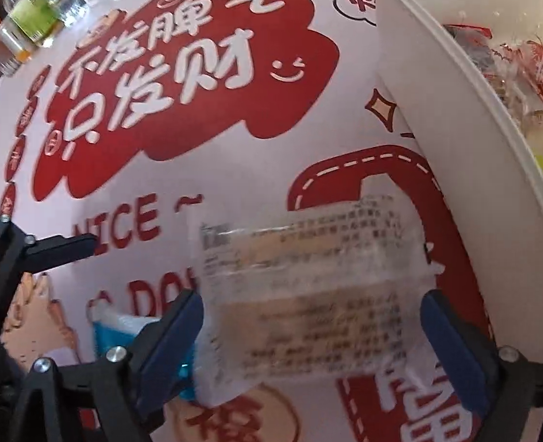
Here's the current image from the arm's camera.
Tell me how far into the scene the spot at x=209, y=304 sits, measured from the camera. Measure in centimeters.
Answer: ~12.1 cm.
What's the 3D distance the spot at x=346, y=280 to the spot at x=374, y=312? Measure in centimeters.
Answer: ~1.6 cm.
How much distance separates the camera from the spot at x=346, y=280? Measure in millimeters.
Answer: ~107 mm.
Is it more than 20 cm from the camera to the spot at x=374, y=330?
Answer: No.
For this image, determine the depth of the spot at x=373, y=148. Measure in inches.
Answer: ~6.6 in.
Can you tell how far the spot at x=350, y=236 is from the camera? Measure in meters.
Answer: ~0.112 m.
